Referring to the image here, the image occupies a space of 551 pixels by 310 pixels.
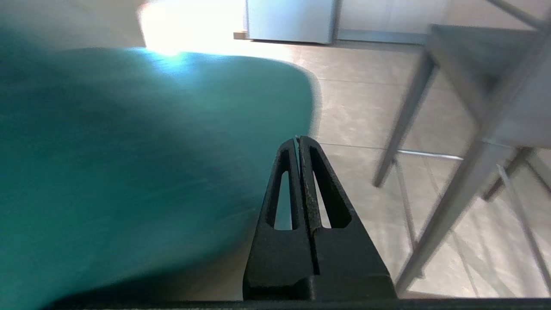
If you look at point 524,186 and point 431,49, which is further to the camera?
point 524,186

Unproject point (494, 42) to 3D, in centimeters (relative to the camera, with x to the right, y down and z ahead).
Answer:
(50.0, -25.9, 63.1)

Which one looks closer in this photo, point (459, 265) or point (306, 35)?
point (459, 265)

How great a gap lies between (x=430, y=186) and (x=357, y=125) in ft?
1.502

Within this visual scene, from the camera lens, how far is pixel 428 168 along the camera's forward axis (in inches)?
47.10

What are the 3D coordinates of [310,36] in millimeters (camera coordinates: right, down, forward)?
(257, -921, 2145)

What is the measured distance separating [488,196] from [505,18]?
99.8 cm

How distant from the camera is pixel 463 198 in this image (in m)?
0.523

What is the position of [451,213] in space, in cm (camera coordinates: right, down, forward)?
(35.0, 11.7, 55.2)

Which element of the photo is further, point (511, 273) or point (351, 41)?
point (351, 41)

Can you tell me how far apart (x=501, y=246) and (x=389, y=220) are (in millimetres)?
363

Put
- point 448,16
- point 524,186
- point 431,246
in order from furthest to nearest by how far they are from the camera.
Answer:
point 448,16, point 524,186, point 431,246

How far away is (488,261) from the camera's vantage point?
877mm

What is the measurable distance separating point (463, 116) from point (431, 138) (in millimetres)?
322

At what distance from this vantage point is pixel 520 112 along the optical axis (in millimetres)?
399

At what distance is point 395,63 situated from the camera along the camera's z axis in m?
1.979

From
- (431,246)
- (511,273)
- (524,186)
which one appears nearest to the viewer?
(431,246)

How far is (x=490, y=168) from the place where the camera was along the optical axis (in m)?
0.471

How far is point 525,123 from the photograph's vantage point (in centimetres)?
40.6

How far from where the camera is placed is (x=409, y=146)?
131.3 cm

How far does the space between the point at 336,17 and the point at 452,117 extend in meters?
1.103

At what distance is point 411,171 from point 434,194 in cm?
13.8

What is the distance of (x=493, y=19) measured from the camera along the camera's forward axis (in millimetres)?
1495
